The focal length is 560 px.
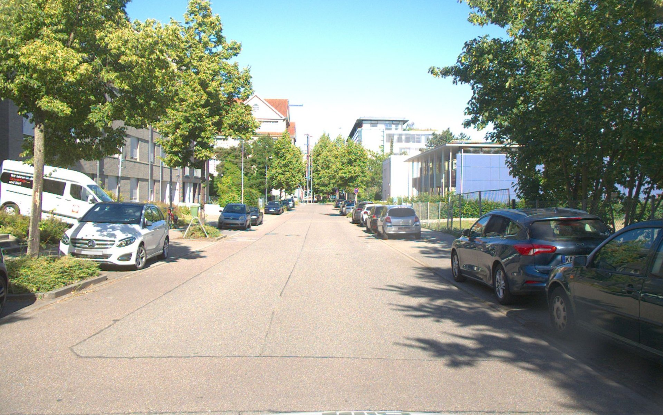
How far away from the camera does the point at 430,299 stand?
31.0ft

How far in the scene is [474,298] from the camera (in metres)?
9.52

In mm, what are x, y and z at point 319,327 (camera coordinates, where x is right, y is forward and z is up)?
(-216, 7017, -1475)

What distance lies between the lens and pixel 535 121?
15.4m

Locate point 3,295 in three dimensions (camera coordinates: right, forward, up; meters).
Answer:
(-4.59, 7.67, -1.20)

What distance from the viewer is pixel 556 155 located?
56.4 ft

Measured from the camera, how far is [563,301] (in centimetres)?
668

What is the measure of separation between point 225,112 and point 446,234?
466 inches

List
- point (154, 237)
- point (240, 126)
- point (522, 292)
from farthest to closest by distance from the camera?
1. point (240, 126)
2. point (154, 237)
3. point (522, 292)

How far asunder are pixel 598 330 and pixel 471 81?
13.3 metres

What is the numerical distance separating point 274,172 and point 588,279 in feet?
218

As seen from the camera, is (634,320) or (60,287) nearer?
(634,320)

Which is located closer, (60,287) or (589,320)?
(589,320)

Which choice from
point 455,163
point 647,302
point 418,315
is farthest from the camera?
point 455,163

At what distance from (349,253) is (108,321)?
37.2 ft

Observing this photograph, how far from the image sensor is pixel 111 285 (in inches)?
438

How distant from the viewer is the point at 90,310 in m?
8.46

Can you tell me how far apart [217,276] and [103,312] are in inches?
163

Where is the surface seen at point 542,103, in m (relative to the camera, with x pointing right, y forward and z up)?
(5.86, 15.90, 2.73)

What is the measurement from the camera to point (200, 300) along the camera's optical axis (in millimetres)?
9240

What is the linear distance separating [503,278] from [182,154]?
59.1 ft

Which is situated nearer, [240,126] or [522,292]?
[522,292]

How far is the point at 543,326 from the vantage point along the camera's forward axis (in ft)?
23.9
